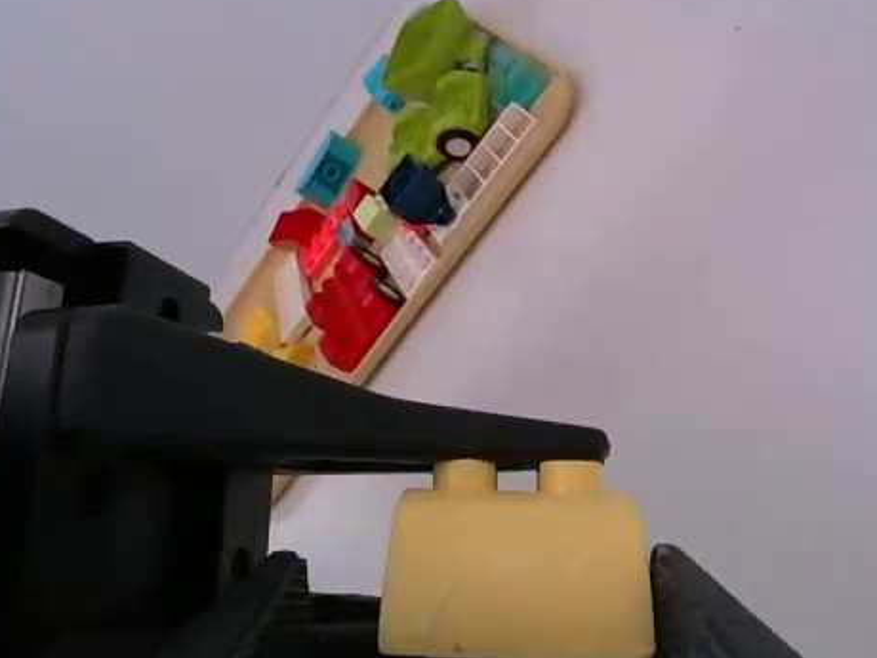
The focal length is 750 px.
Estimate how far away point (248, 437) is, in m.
0.105
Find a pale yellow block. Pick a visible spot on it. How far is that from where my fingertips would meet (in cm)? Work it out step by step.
Where the fingertips would meet: pixel (474, 590), depth ≈ 9.5 cm
Pale yellow block: pixel (498, 575), depth ≈ 9.1 cm
Ahead = object depth - fingertip depth = 9.1 - 9.5 = -0.4 cm
Right of the fingertips ≈ 0.3 cm
Down from the fingertips ≈ -0.3 cm
Straight-line distance = √(ahead² + right² + down²) = √((-0.4)² + 0.3² + (-0.3)²) = 0.6 cm
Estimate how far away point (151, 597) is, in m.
0.115
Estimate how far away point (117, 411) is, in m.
0.102
